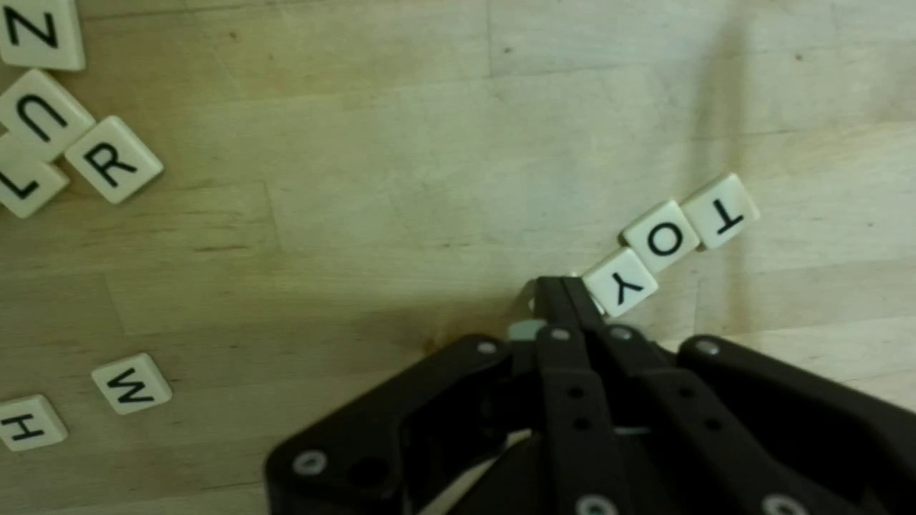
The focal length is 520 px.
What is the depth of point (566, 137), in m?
0.155
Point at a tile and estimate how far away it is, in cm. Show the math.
Position in the image: (109, 156)
Edge pixels: (90, 183), (138, 138)
Apparent size = √((138 − 90)² + (183 − 138)²) = 66 px
Actual size ≈ 1.9 cm
Distance from the camera = focal length × actual size ÷ apparent size = 520 × 1.9 ÷ 66 = 15.0 cm
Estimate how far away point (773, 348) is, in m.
0.189
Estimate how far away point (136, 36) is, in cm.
13.8
